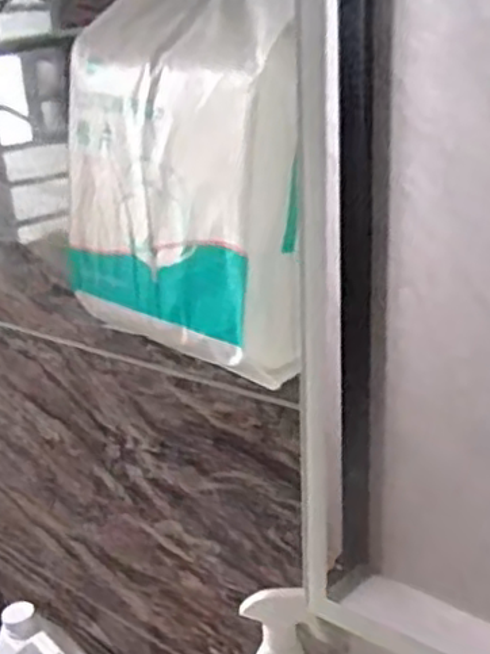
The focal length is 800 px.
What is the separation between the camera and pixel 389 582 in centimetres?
219.5

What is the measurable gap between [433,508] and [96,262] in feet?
5.58

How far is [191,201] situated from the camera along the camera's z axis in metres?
0.56

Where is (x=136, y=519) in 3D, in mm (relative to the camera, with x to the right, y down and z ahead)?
(-137, 241, 964)

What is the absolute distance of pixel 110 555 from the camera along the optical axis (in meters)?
1.03

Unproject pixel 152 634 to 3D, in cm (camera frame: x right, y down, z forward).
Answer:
(-12.6, 41.9, 102.9)

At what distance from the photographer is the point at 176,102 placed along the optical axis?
0.55 m

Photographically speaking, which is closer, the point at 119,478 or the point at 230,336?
the point at 230,336

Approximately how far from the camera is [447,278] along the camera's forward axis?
202.6 centimetres

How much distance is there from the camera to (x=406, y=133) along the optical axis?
200.9cm

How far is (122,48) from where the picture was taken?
0.59m

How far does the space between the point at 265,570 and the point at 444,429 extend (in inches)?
53.42

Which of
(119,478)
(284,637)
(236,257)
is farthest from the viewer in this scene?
(119,478)

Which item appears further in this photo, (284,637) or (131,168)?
(284,637)

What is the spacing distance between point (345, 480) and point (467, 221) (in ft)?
2.80

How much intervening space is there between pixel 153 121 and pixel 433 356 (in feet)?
5.34

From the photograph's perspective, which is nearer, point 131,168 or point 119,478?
point 131,168

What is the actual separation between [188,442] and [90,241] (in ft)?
0.91

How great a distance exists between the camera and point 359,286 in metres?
2.21

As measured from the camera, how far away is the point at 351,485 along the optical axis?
240.4cm

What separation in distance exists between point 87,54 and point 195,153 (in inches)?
5.15

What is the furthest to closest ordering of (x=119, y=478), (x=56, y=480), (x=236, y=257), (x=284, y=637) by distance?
(x=56, y=480)
(x=119, y=478)
(x=284, y=637)
(x=236, y=257)

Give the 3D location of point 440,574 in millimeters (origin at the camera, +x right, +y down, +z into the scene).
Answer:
(527, 676, 2134)
